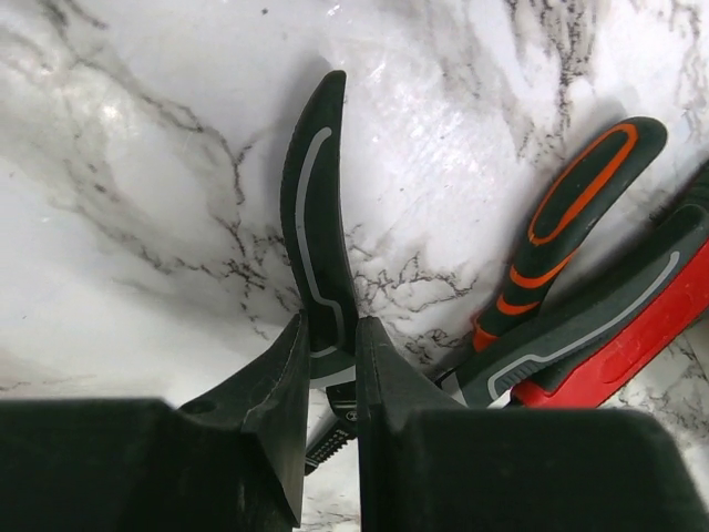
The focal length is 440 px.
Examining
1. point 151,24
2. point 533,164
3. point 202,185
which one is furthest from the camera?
point 533,164

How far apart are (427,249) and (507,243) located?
0.03 metres

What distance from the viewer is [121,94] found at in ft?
0.34

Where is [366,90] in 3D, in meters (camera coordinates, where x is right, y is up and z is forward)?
(0.002, 0.048, 0.116)

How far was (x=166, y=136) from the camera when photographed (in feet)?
0.36

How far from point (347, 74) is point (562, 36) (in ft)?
0.21

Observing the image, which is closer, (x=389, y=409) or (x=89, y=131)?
(x=389, y=409)

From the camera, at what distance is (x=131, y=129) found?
0.11 metres

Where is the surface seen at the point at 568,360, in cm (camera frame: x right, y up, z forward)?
(7.4, -3.1, 15.1)

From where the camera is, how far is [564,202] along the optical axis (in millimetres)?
136

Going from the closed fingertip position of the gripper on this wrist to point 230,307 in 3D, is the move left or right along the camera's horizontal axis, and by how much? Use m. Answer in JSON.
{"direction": "left", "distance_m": 0.035}

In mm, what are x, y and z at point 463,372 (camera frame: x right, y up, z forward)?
(39, -37, 159)

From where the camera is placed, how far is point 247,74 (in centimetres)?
10.7

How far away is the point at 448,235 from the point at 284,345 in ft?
0.23

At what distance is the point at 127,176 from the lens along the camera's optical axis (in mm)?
112

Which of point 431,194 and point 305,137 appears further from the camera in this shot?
point 431,194

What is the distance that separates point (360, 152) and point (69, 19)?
7.4cm

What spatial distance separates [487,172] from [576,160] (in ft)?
0.10

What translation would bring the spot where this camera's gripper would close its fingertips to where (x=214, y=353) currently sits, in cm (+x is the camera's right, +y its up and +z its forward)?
(-4.3, -0.9, 0.0)

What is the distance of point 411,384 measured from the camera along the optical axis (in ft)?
0.28

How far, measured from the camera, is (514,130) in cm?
13.3

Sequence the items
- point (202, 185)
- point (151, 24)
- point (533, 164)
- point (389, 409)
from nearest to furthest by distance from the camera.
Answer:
1. point (389, 409)
2. point (151, 24)
3. point (202, 185)
4. point (533, 164)

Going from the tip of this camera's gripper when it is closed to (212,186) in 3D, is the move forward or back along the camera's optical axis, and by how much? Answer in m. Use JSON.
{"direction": "back", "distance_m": 0.030}

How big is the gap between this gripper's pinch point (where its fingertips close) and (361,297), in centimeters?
1.3

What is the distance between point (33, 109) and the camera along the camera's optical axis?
0.326 ft

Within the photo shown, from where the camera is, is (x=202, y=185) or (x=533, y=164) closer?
(x=202, y=185)

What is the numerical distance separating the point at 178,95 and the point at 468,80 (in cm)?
7.7
